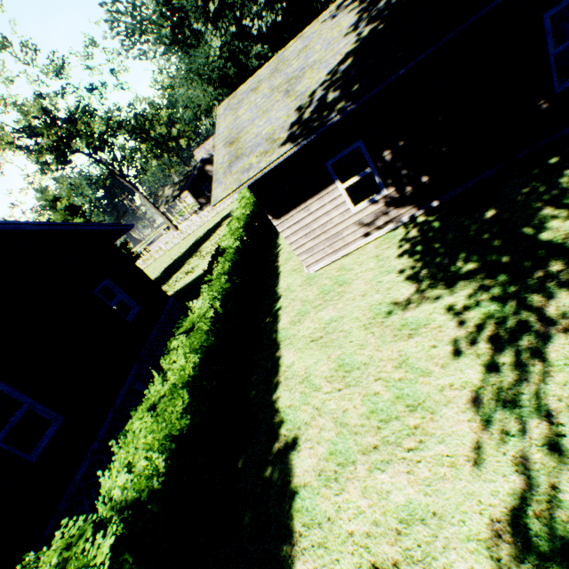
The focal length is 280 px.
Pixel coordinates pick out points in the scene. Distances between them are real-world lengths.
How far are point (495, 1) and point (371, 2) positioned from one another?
4.29m

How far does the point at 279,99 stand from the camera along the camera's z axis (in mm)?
7930

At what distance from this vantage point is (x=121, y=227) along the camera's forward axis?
478 inches

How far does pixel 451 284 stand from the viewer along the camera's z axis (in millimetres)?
5520

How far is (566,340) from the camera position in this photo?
3701mm

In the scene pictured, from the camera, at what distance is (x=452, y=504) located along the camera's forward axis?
318 centimetres

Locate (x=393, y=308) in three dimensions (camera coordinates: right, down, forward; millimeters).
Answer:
(2285, 494, 5969)

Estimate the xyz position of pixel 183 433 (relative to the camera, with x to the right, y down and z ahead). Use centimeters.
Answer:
(-168, 248, 474)

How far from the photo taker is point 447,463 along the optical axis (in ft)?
11.4

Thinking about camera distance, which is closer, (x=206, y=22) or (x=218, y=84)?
(x=206, y=22)

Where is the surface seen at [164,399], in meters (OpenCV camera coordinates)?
(-2.21, 2.13, 5.26)

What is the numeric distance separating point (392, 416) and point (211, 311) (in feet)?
15.6

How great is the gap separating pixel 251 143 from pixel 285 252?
525 cm

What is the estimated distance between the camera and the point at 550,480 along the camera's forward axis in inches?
114

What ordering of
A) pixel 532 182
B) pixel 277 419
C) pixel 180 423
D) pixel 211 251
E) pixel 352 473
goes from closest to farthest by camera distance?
pixel 352 473 < pixel 180 423 < pixel 277 419 < pixel 532 182 < pixel 211 251

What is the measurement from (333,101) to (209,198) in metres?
41.7

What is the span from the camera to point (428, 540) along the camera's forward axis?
10.1ft

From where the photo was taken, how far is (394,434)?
409cm

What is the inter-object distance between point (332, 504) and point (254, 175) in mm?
6188

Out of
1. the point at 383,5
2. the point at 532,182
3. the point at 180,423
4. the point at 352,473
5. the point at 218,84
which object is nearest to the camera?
the point at 352,473

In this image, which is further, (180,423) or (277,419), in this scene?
(277,419)

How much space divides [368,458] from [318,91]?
7.55 meters

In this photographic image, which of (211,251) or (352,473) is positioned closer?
(352,473)
